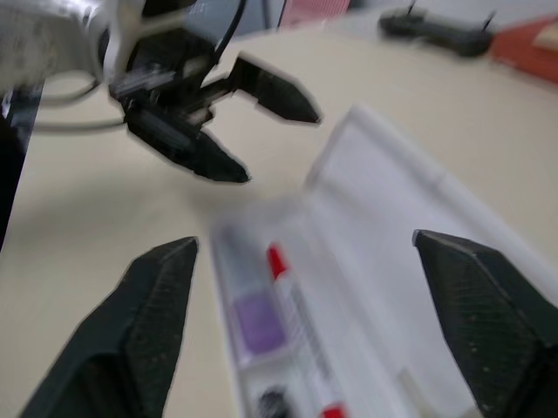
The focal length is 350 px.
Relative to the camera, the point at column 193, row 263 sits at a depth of 0.099 m.
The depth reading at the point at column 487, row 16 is 0.633 m.
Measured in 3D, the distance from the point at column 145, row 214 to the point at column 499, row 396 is 0.310 m.
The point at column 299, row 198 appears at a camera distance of 0.320 m.
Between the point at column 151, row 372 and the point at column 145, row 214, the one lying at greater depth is the point at column 145, row 214.
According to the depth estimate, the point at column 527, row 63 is 0.471 m from the camera.
